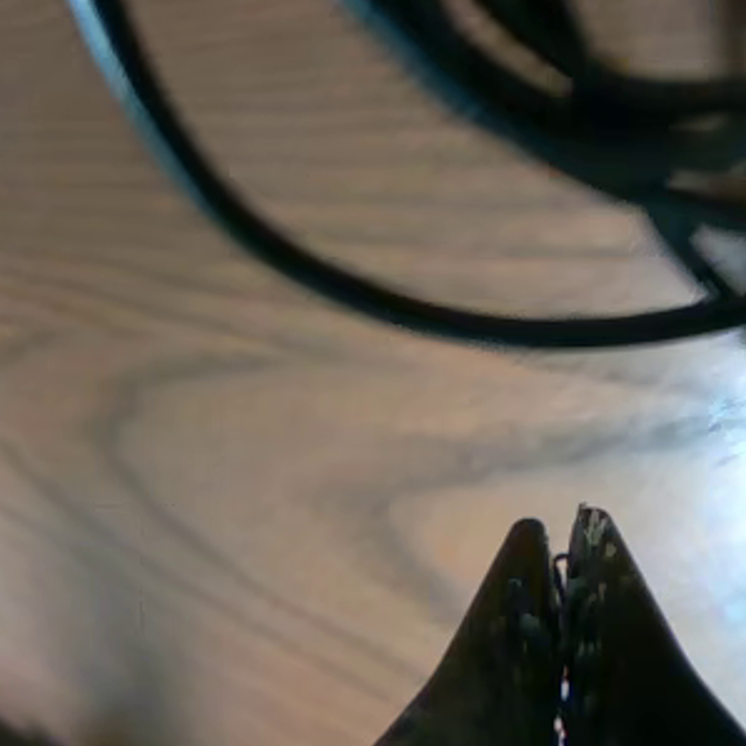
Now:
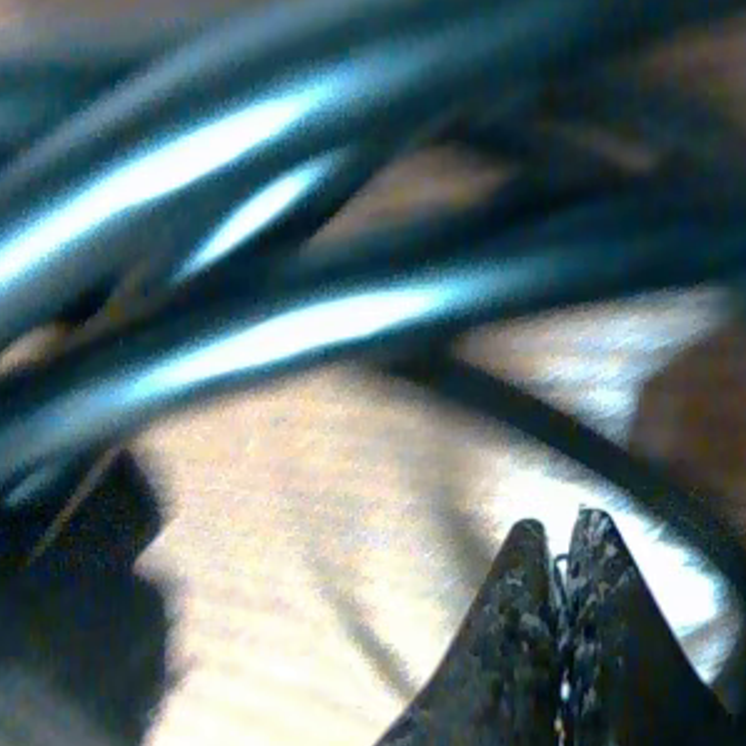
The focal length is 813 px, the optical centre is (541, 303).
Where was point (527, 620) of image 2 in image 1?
on the gripper
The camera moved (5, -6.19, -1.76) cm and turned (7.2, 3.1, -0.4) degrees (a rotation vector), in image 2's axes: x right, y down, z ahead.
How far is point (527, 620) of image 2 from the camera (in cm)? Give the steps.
Same point in image 1: it moves with the camera, so can't triangulate
Depth ≈ 7.1 cm
